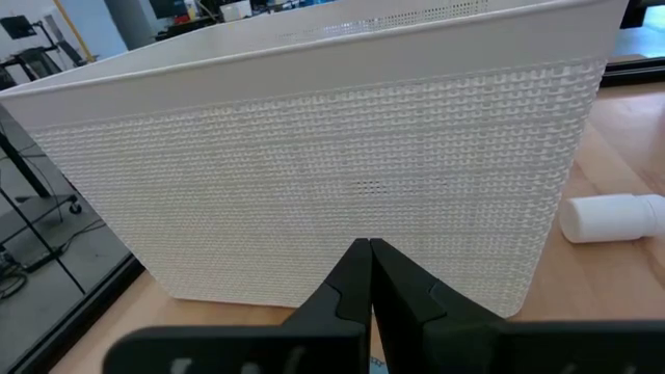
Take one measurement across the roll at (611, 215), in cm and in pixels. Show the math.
Real size ≈ 3.9 cm
Edge pixels: (611, 194), (613, 240)
Size in pixels = √((613 - 611)² + (240 - 194)²) = 46 px
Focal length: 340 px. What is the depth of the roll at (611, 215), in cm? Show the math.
Depth = focal length × real size / size in pixels = 340 × 3.9 / 46 = 28.8 cm
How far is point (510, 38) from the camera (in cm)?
12.6
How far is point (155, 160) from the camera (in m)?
0.209
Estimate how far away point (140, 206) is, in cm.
24.5
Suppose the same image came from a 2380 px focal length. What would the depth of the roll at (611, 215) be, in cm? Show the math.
Depth = focal length × real size / size in pixels = 2380 × 3.9 / 46 = 201.8 cm
